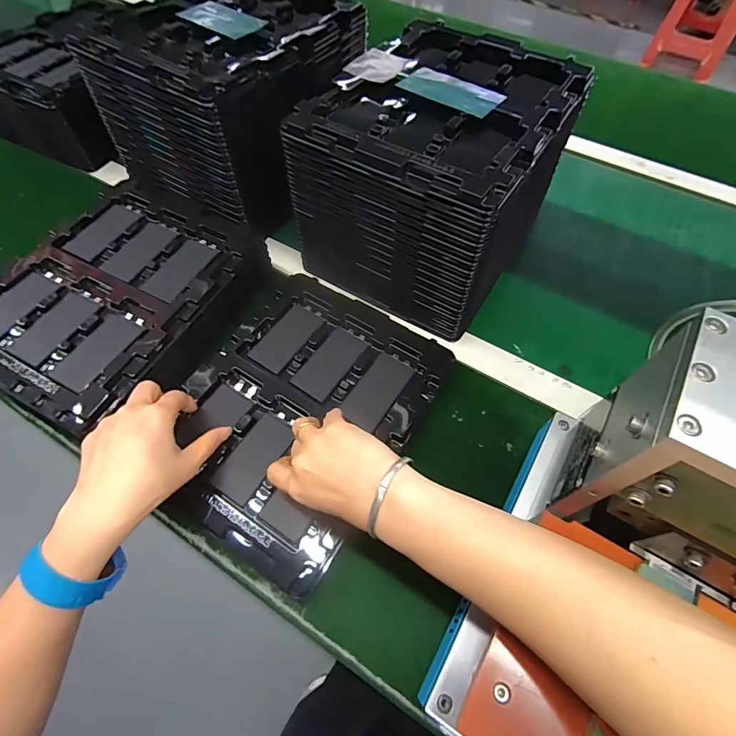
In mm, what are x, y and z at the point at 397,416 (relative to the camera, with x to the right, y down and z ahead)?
(29, 48, 417)

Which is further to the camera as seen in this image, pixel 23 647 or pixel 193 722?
pixel 193 722

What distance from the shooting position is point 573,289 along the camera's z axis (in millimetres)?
549

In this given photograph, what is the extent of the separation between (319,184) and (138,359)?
0.794 ft

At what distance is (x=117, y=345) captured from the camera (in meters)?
0.41

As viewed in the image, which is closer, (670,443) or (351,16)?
(670,443)

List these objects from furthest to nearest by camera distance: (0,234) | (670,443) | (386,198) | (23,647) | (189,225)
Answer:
1. (0,234)
2. (189,225)
3. (386,198)
4. (23,647)
5. (670,443)

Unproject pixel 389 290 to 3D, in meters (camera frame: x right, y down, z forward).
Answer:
(0.024, -0.088, 0.480)

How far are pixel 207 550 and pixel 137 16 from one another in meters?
0.59

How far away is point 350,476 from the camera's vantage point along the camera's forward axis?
0.29m

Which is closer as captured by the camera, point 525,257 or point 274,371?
point 274,371

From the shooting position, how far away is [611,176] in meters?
0.64

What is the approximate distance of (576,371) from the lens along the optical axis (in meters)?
0.47

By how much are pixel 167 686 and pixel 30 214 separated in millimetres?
785

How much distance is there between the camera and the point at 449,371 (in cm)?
45.2

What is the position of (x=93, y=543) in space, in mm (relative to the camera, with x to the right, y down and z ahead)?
(-188, 120, 293)

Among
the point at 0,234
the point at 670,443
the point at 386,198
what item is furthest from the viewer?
the point at 0,234

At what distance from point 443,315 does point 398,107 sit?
0.685ft

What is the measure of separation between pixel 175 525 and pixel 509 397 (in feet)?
1.17

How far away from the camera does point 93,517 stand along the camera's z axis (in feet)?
0.98

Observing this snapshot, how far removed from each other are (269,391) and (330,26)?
1.403 feet

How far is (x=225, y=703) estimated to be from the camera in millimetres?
545

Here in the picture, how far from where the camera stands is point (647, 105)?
2.478ft
